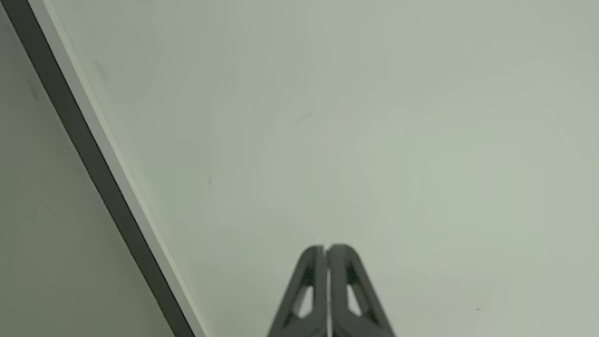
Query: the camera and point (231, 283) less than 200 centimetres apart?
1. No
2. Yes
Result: 2
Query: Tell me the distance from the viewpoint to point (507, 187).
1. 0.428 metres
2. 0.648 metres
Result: 2
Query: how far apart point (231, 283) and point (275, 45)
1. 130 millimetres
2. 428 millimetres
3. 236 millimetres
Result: 2
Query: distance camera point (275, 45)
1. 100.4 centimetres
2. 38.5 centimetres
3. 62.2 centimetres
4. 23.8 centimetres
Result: 3
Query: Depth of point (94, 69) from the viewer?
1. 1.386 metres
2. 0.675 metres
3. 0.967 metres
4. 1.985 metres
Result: 2
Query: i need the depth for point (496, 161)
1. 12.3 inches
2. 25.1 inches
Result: 2
